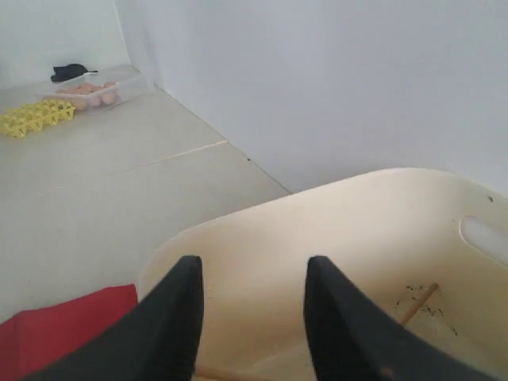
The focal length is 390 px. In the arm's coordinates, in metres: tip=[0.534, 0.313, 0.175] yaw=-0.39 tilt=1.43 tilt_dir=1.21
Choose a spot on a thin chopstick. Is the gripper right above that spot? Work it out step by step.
Thin chopstick: at (417, 304)
Where the gripper would land: below the picture
Error right in the picture ≈ 0.117 m
Error up in the picture ≈ 0.163 m
Picture right, in the arm's axes = (cos(yaw), sin(yaw)) = (cos(-0.39), sin(-0.39)) = (0.925, -0.380)
Picture up, in the arm's axes = (-sin(yaw), cos(yaw)) = (0.380, 0.925)
Move = error right * picture right + error up * picture up = 0.117 * (0.925, -0.380) + 0.163 * (0.380, 0.925) = (0.170, 0.106) m
Target = tip + move = (0.534, 0.313) + (0.170, 0.106) = (0.704, 0.419) m
Distance to move = sqrt(0.170^2 + 0.106^2) = 0.200 m
Lined up (within 0.02 m)? 0.200 >= 0.02, so no
